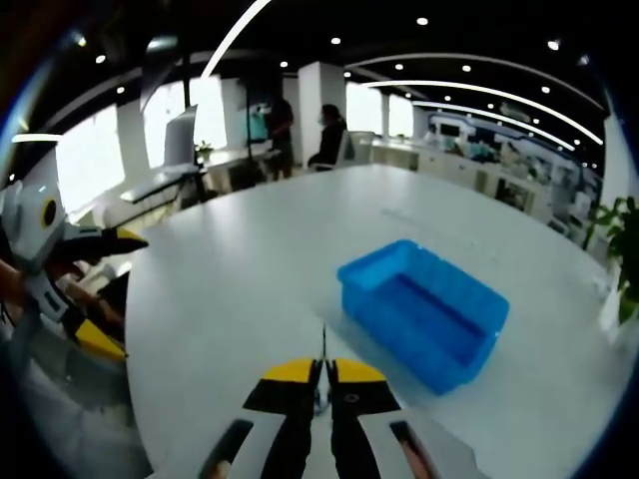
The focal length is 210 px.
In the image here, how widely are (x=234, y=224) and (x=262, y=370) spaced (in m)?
0.36

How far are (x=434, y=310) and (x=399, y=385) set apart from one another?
0.348 ft

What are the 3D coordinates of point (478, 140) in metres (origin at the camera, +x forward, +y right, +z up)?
(3.232, 3.477, 2.544)

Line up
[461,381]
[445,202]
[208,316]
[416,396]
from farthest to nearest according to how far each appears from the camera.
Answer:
1. [445,202]
2. [208,316]
3. [416,396]
4. [461,381]

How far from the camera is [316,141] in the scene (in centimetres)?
347.2

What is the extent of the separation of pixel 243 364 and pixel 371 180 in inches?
28.63

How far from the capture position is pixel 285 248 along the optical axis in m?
0.36

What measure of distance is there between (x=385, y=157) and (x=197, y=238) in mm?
3271

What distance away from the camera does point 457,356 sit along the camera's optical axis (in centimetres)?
17.0

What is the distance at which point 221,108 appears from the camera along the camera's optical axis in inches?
122.07

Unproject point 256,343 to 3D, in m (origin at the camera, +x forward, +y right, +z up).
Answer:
(0.203, -0.070, -0.095)

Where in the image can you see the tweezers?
(324, 344)

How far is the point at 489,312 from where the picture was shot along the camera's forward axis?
0.581 feet

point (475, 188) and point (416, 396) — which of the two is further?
point (475, 188)

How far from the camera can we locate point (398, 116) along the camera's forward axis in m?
4.43

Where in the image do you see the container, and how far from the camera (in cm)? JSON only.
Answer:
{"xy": [424, 310], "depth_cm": 22.7}

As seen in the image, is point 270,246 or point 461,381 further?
point 270,246

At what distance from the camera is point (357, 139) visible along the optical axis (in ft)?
5.29

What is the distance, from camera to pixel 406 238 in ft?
1.25
